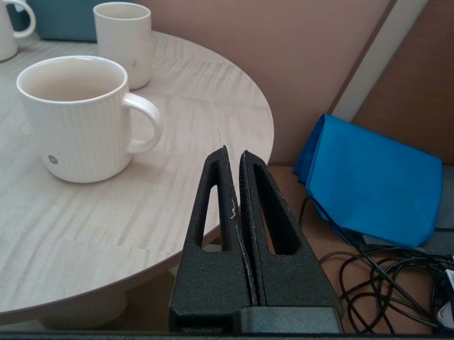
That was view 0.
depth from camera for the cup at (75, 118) 234 millimetres
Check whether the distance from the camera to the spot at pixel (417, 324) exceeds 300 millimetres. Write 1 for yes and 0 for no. 1
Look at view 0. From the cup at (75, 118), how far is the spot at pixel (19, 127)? 152 millimetres
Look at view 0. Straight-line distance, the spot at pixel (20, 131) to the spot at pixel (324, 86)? 617 millimetres
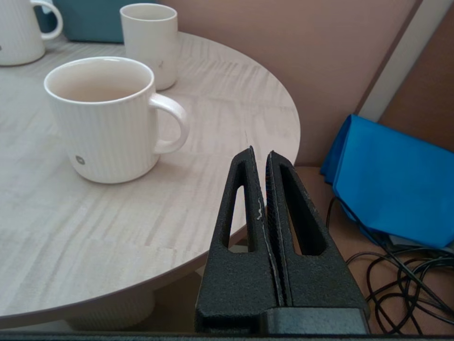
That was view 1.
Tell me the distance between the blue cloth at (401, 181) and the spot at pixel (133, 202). 547 millimetres
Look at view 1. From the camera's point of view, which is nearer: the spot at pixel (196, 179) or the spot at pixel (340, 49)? the spot at pixel (196, 179)
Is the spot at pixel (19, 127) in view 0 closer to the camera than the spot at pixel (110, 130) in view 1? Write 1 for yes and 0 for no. 0
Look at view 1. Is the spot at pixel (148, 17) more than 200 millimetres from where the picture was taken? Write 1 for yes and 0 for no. 1
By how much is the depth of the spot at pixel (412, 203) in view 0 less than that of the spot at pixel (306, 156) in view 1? 239 millimetres
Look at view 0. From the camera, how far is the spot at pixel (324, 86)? 714 millimetres
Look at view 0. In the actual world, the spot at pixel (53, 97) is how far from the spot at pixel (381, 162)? 613 millimetres
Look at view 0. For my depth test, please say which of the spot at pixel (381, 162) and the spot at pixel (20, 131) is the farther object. the spot at pixel (381, 162)
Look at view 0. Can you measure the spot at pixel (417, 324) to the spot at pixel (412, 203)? 223 millimetres
